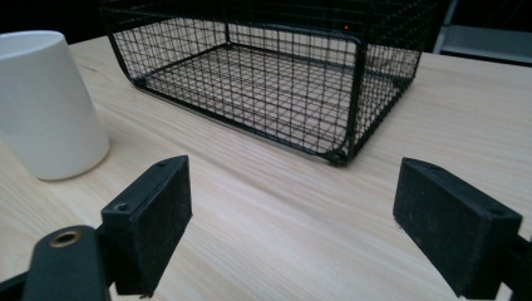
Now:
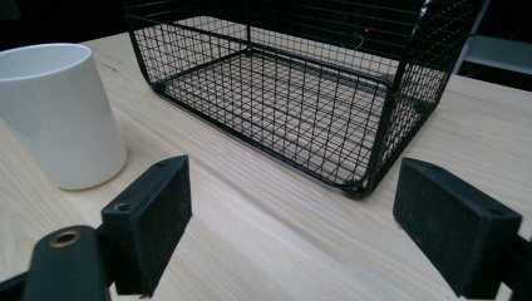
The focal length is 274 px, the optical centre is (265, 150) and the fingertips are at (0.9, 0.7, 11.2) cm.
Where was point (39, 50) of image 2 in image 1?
[6, 40]
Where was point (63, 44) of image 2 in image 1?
[32, 32]
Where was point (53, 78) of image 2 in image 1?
[22, 60]
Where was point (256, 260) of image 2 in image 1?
[244, 228]
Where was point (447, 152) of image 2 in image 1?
[425, 120]
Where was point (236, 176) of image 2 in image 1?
[220, 155]
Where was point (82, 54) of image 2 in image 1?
[53, 39]
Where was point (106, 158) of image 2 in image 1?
[87, 146]
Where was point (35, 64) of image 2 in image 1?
[3, 50]
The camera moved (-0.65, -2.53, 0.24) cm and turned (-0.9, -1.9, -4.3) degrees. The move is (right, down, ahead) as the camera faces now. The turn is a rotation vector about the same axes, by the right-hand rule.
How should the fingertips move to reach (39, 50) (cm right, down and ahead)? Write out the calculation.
Match in image 1: (6, 40)
Lens distortion: small
Corrected for the turn = (6, 40) rotated by (0.9, 1.9, 4.3) degrees = (30, 20)
Parallax in y = 20 - 50 = -30 px
Pixels from centre = 20 - 150 = -130 px
Depth = (focal length · move down - pixels from centre · move ahead) / parallax = (274 · (-2.53) - (-130) · 0.24) / (-30) = (-693.22 - (-31.2)) / (-30) = -662.02 / (-30) = 22.1 cm
Right of the camera ≈ -18.4 cm
Down from the camera ≈ -8.1 cm
From the fingertips = (right, down, depth) - fingertips = (-18.4, -8.1, 22.1) - (0.9, 0.7, 11.2) = (-19.3, -8.8, 10.9) cm
Between the fingers? no
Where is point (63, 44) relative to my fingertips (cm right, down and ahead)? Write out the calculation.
Match in image 1: (32, 32)
Lens distortion: small
Corrected for the turn = (32, 32) rotated by (0.9, 1.9, 4.3) degrees = (55, 14)
Parallax in y = 14 - 44 = -30 px
Pixels from centre = 14 - 150 = -136 px
Depth = (focal length · move down - pixels from centre · move ahead) / parallax = (274 · (-2.53) - (-136) · 0.24) / (-30) = (-693.22 - (-32.64)) / (-30) = -660.58 / (-30) = 22.0 cm
Right of the camera ≈ -16.4 cm
Down from the camera ≈ -8.6 cm
From the fingertips = (right, down, depth) - fingertips = (-16.4, -8.6, 22.0) - (0.9, 0.7, 11.2) = (-17.3, -9.3, 10.8) cm
Between the fingers? no
